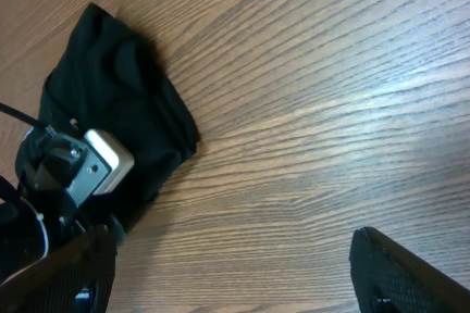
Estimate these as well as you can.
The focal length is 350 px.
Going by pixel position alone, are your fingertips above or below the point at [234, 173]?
below
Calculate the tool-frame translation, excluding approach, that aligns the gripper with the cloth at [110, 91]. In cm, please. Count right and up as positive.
(-12.7, -5.7)
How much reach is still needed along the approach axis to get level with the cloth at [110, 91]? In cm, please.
26.7
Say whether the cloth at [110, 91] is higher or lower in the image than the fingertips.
higher
